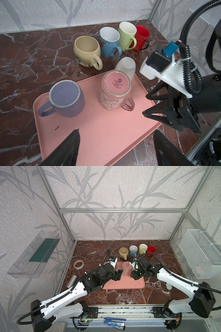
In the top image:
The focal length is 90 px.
how far is the white mug @ (126, 66) in front of gripper along the direction its pointing
[cm]
Something like 23.8 cm.
Robot, is the purple mug @ (67, 99) under 30 cm from your finger tips?
Yes.
Sighting down the gripper, is the white mug @ (126, 66) within 2 cm of that line?
No.
